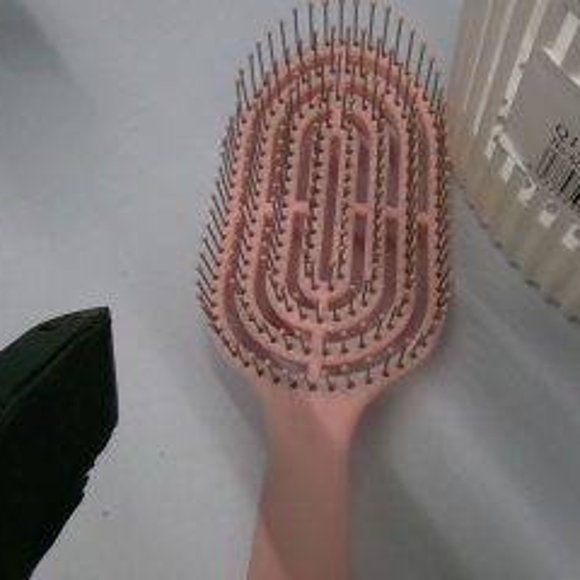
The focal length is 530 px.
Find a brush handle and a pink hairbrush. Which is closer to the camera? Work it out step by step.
Brush handle: pixel (303, 537), depth ≈ 11.7 cm
Pink hairbrush: pixel (325, 271), depth ≈ 15.2 cm
Compare the depths: 11.7 < 15.2
Answer: brush handle
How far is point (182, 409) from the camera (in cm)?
15.4
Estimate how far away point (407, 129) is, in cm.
16.9
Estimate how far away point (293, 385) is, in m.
0.133
